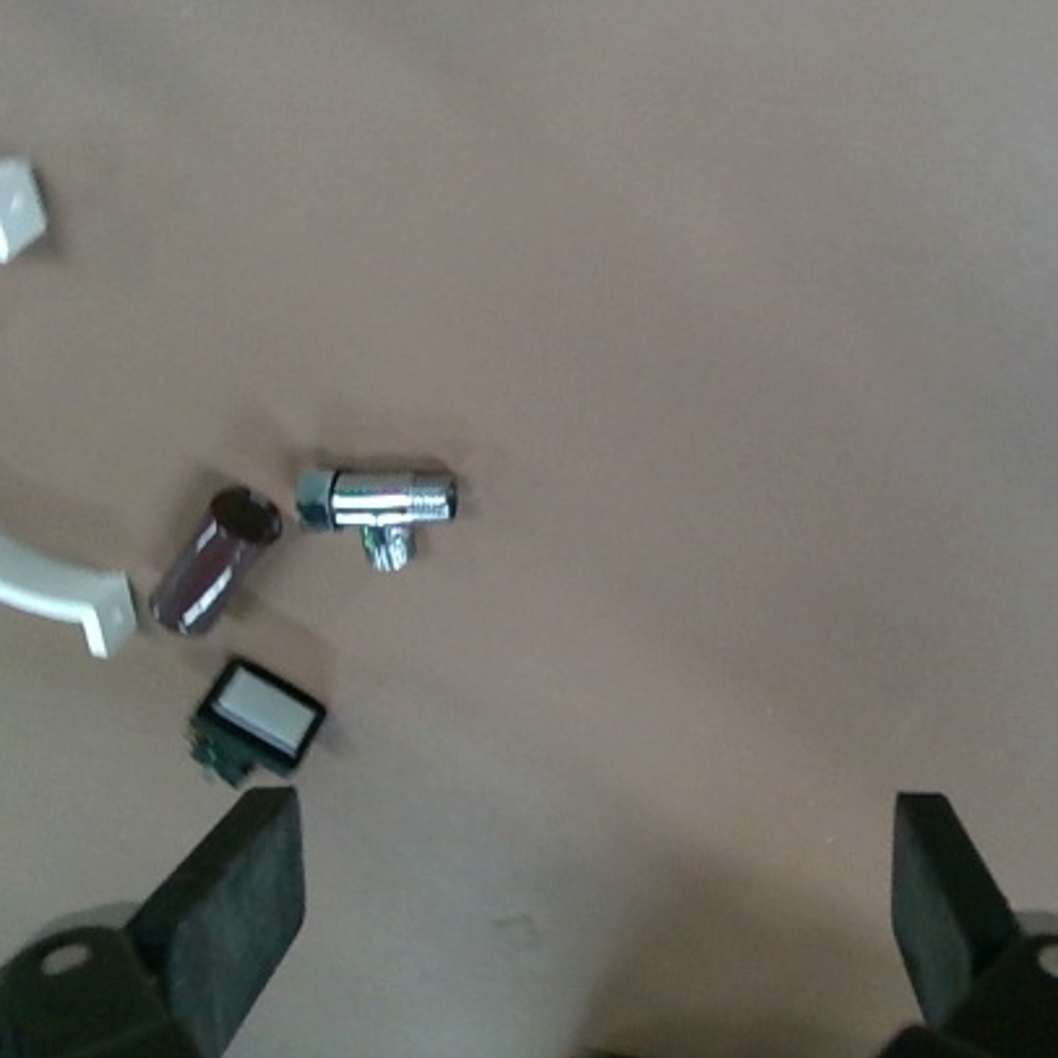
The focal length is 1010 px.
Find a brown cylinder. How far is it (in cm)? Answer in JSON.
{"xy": [238, 527], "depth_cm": 38.6}
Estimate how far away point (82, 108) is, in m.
0.333
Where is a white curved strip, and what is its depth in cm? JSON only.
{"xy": [1, 222], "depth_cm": 33.3}
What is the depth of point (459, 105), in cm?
32.5
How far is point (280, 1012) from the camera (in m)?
0.582
